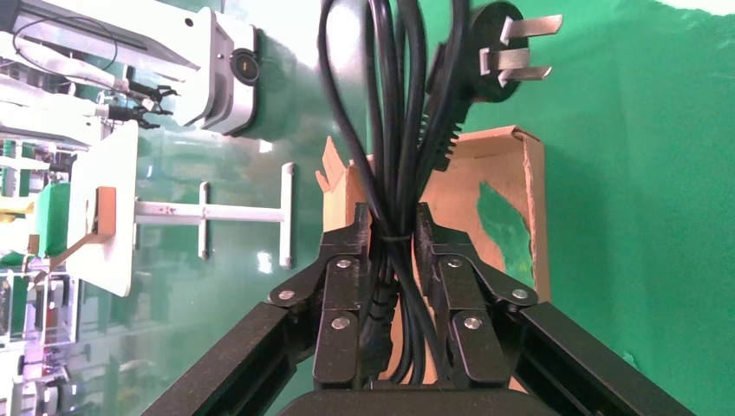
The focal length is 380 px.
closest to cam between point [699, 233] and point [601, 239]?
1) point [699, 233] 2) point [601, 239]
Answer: 1)
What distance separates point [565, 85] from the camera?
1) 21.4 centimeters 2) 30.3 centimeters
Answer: 2)
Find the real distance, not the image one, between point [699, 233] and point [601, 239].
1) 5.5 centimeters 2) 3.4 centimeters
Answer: 1)
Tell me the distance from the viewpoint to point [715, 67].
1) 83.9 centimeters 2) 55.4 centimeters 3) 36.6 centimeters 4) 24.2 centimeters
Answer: 4)
